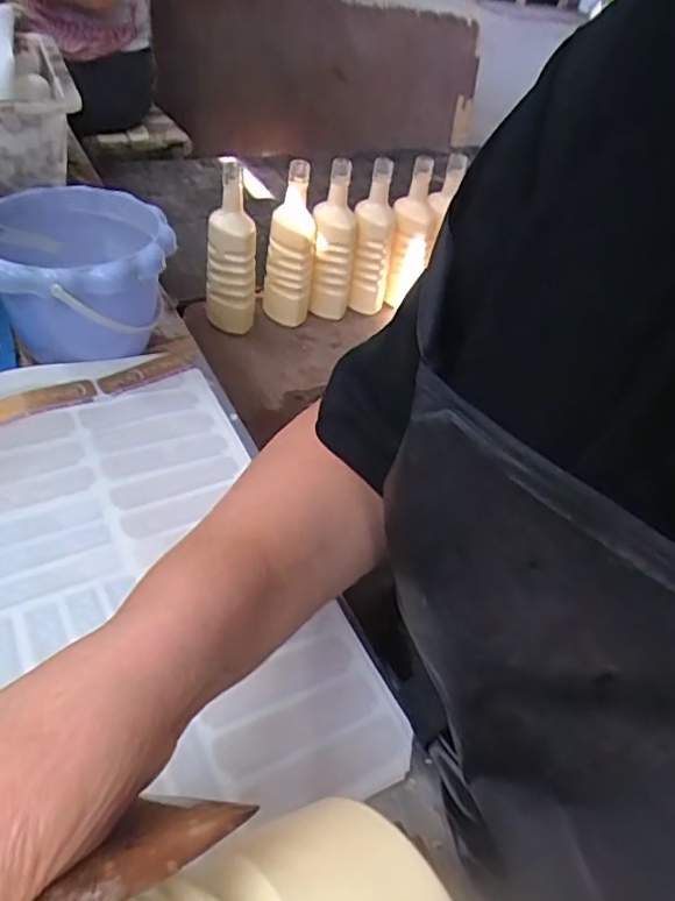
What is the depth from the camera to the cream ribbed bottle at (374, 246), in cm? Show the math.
Opposite edges: (379, 157), (367, 315)
True size across the view ≈ 27.5 cm
Size in pixels = √((379 - 367)² + (315 - 157)²) = 158 px
Focal length ≈ 670 px
Depth = focal length · true size / size in pixels = 670 · 27.5 / 158 = 116.6 cm
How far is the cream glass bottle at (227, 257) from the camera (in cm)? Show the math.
Opposite edges: (233, 158), (229, 334)
True size across the view ≈ 27.7 cm
Size in pixels = √((233 - 229)² + (334 - 158)²) = 176 px
Depth = focal length · true size / size in pixels = 670 · 27.7 / 176 = 105.4 cm
